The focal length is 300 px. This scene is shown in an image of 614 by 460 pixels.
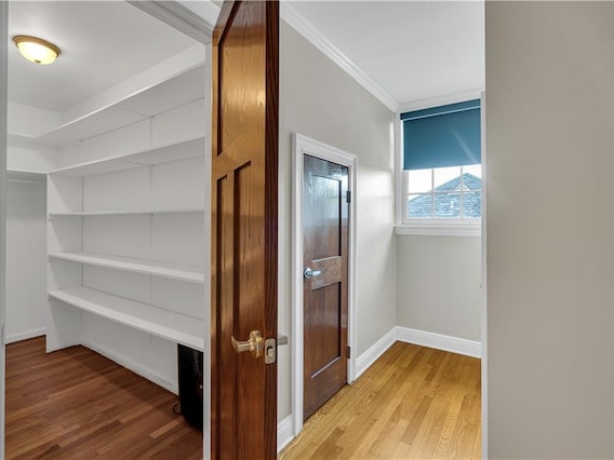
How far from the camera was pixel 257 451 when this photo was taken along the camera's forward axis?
0.80 m

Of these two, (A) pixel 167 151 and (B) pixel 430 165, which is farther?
(B) pixel 430 165

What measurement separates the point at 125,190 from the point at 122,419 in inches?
72.5

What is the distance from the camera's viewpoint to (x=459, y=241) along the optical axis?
301cm

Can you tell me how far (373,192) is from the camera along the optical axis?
114 inches

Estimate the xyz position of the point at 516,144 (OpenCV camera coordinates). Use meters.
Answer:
(0.67, -0.28, 0.99)

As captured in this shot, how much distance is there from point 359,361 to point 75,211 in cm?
325

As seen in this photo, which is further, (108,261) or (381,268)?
(381,268)

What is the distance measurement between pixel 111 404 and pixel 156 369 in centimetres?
36

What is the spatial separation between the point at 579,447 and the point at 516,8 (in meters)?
1.35

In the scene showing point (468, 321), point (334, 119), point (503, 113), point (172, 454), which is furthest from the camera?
point (468, 321)

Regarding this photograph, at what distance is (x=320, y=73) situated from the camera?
210 centimetres

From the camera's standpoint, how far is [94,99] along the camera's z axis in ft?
9.58

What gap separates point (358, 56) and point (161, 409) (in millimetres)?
2927

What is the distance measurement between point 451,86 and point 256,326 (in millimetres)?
2950

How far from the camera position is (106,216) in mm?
2982

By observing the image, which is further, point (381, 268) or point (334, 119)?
point (381, 268)

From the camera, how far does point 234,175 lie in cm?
102

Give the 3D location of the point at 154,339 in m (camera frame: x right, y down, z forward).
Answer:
(-1.25, 0.89, 2.46)

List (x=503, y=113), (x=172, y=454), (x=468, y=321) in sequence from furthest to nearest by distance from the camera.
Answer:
1. (x=468, y=321)
2. (x=172, y=454)
3. (x=503, y=113)

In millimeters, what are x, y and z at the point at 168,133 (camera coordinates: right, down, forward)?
(-1070, -745, 2329)

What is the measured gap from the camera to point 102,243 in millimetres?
3045

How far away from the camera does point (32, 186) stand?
3.46 meters
